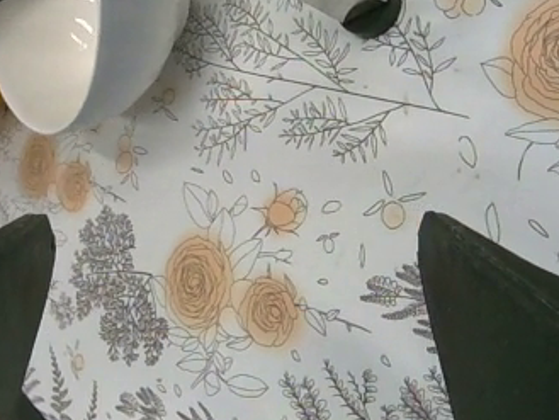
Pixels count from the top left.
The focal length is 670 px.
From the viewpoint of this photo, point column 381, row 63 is 241 mm away.
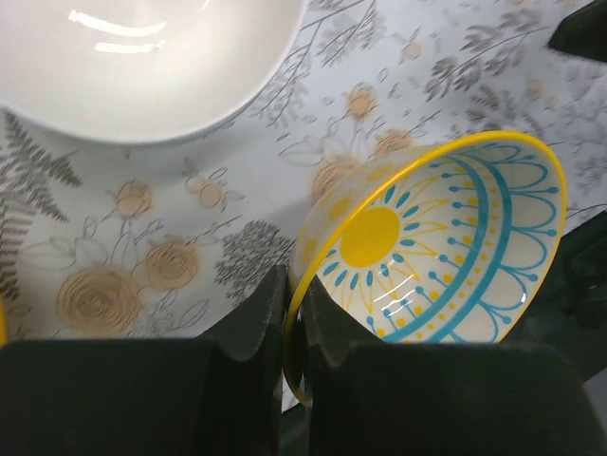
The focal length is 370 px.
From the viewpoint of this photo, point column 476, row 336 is 169 mm away.
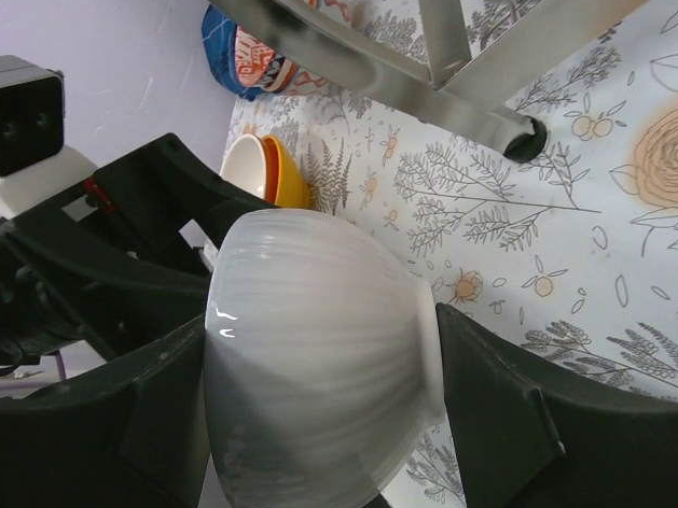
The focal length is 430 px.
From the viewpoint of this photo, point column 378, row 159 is 336 mm away.
